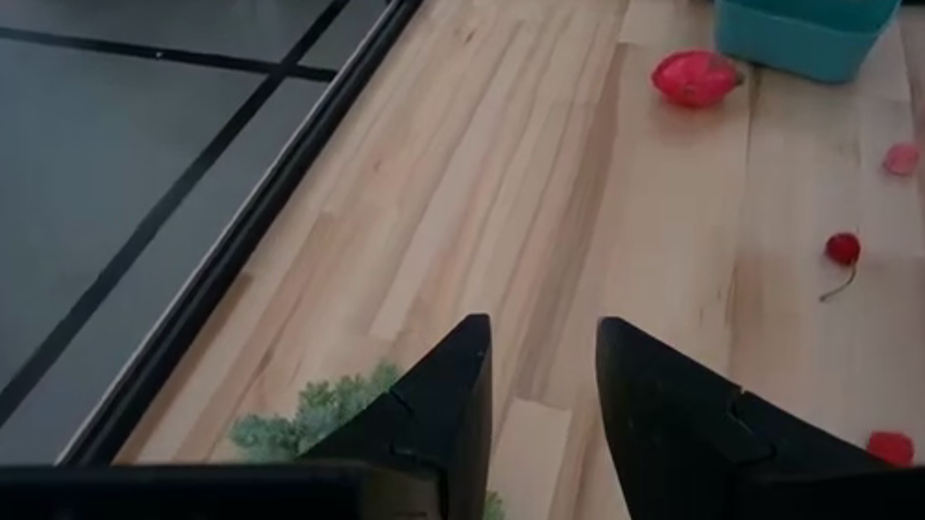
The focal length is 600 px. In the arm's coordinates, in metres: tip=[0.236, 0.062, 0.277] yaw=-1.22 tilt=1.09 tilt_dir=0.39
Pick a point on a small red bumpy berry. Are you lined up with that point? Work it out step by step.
Small red bumpy berry: pixel (844, 248)
Going straight down, the gripper lands: below the picture
Error right in the picture ≈ 0.233 m
Error up in the picture ≈ 0.236 m
Picture right, in the arm's axes = (cos(yaw), sin(yaw)) = (cos(-1.22), sin(-1.22)) = (0.344, -0.939)
Picture up, in the arm's axes = (-sin(yaw), cos(yaw)) = (0.939, 0.344)
Move = error right · picture right + error up · picture up = 0.233 · (0.344, -0.939) + 0.236 · (0.939, 0.344) = (0.302, -0.138) m
Goal = tip + move = (0.236, 0.062) + (0.302, -0.138) = (0.538, -0.076) m
Length of the move = √(0.302² + (-0.138)²) = 0.332 m
Lined up (within 0.02 m)? 0.332 ≥ 0.02, so no
